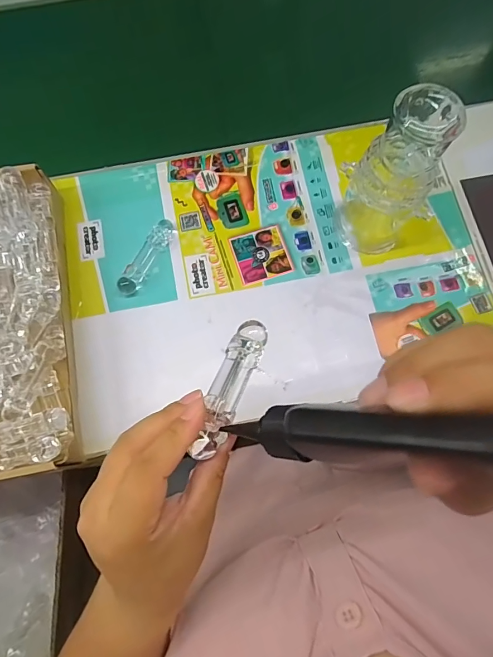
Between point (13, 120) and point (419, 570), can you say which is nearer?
point (419, 570)

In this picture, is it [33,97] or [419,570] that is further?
[33,97]

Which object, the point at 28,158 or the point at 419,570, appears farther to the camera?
the point at 28,158

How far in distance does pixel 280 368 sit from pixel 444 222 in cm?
27.0

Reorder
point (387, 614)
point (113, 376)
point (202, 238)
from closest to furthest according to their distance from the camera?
point (387, 614) < point (113, 376) < point (202, 238)

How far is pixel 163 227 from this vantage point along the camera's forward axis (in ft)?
1.474

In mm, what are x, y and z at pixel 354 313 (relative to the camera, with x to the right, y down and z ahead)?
(120, -16, 440)

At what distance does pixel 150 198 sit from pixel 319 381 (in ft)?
0.958

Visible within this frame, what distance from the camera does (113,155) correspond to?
64.8 cm

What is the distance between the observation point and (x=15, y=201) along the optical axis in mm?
398

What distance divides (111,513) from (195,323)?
0.853 feet

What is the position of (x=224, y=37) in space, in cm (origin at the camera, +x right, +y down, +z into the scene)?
(-3.5, -45.9, 62.5)

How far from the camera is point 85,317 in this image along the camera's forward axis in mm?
438

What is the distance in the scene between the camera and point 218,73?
647 mm

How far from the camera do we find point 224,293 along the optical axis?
0.448 meters

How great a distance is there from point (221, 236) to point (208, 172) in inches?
3.42

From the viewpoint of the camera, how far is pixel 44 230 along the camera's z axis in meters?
0.407

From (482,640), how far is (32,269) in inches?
17.37

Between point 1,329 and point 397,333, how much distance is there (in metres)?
0.406

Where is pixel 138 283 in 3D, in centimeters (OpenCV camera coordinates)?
(-12.0, -5.0, 44.1)

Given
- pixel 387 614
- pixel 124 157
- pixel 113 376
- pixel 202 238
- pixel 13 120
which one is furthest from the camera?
pixel 124 157

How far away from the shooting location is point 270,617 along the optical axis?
0.244 m

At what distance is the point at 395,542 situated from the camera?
0.254 m
